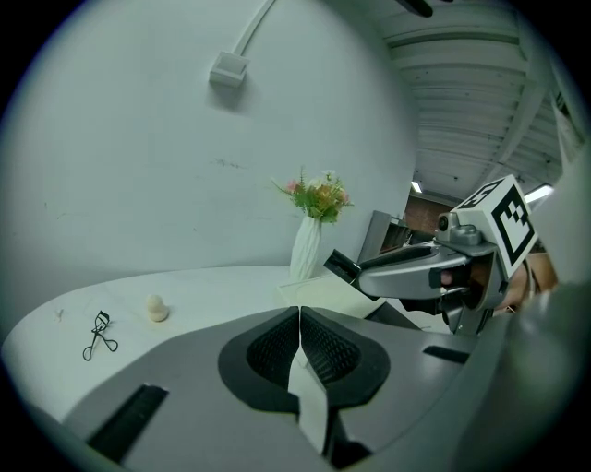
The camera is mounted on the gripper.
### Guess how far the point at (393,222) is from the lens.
Around 0.831 meters.

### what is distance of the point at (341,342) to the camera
Around 0.061 meters.

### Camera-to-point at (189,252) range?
Around 0.343 meters.

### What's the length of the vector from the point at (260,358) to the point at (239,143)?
Around 0.441 meters.

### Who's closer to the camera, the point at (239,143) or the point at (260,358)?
The point at (260,358).

